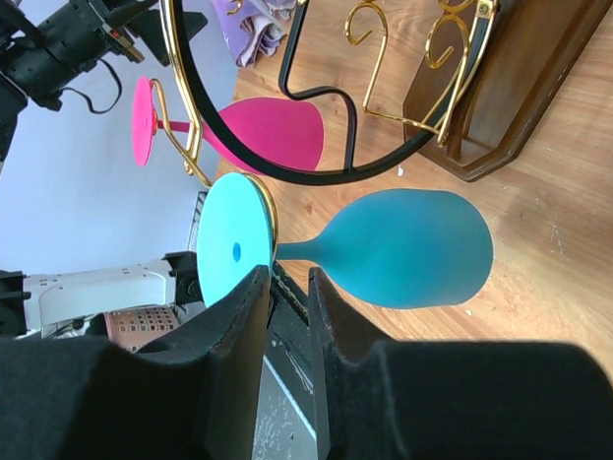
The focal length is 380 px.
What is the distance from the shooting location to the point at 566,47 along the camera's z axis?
0.943ft

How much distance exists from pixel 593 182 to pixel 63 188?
2.766 feet

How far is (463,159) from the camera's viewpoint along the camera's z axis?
354mm

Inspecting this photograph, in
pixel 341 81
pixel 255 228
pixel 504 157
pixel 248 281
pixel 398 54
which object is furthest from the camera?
pixel 341 81

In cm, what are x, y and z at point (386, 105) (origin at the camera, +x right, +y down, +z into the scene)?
(9.4, -14.6, 44.8)

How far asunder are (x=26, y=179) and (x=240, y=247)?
2.417ft

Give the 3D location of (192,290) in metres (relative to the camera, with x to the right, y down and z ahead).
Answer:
(-0.182, 0.096, 0.609)

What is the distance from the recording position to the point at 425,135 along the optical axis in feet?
1.157

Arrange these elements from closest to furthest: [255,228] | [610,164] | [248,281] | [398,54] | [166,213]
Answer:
[248,281], [255,228], [610,164], [398,54], [166,213]

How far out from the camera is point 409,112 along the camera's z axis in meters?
0.405

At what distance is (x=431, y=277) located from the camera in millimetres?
222

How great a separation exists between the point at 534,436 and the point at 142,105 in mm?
359

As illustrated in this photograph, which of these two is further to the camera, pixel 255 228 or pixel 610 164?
pixel 610 164

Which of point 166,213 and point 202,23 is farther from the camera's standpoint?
point 166,213

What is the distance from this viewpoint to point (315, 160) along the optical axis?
40.1cm

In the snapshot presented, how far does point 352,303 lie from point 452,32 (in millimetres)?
321

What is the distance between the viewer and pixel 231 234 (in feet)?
0.598

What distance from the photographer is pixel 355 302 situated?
1.599 ft

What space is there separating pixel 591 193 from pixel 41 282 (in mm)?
626

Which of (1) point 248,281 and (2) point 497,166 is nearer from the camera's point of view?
(1) point 248,281

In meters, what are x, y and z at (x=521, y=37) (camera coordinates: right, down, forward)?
(0.175, -0.157, 0.309)

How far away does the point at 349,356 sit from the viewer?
0.065 m

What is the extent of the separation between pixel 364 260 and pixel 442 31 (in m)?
0.290
